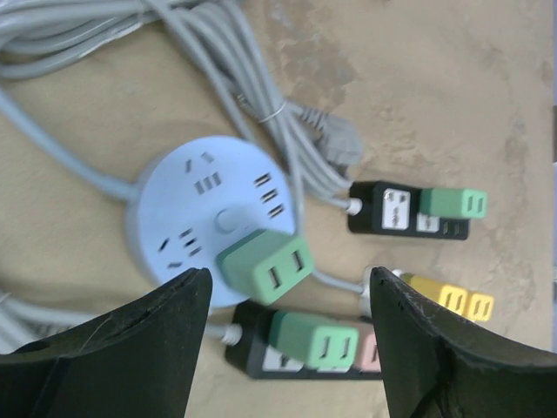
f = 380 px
Looking through the camera, the yellow plug located at (445, 293) is about 12.0 inches away.
Looking through the camera, the green plug located at (460, 204) is about 12.7 inches away.
The green plug located at (460, 204) measures 1.0 inches across.
